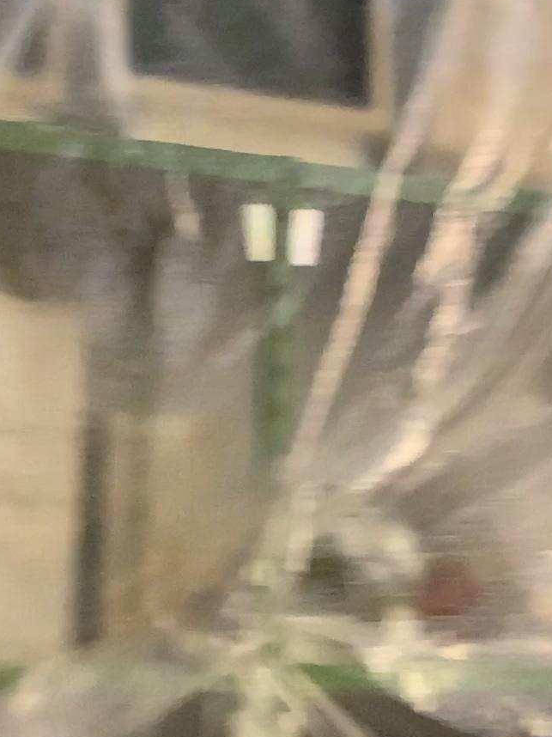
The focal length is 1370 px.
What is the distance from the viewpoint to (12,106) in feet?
5.91

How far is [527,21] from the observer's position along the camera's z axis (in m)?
2.12

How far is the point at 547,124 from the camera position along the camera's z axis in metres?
2.05

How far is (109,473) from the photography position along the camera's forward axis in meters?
1.74

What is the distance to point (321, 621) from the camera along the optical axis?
1817 mm

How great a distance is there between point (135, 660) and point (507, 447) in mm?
583

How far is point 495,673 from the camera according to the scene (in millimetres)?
1835

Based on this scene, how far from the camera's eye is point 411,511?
180 cm

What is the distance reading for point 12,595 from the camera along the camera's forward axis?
5.53ft

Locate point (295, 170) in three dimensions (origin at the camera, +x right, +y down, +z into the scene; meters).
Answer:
(0.03, -0.25, 1.83)

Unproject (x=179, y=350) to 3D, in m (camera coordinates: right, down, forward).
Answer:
(-0.12, -0.02, 1.74)

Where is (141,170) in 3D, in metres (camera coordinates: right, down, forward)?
(-0.17, -0.24, 1.73)

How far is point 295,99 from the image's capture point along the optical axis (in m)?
1.95
